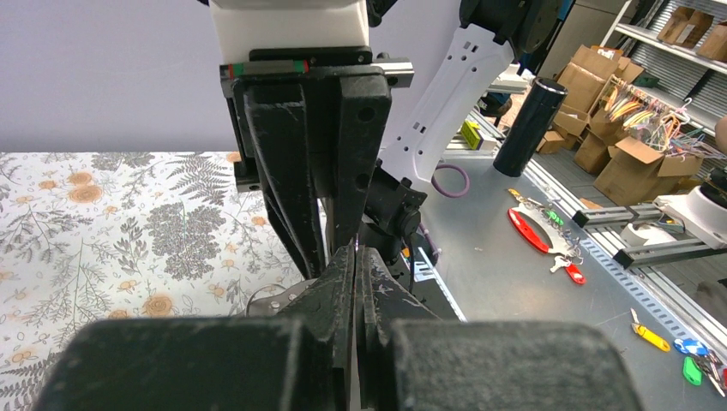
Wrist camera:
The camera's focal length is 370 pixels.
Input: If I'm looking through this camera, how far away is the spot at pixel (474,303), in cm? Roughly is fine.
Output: 53 cm
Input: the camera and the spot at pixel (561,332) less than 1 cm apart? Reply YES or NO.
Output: NO
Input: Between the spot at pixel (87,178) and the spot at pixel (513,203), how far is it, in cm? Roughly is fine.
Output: 76 cm
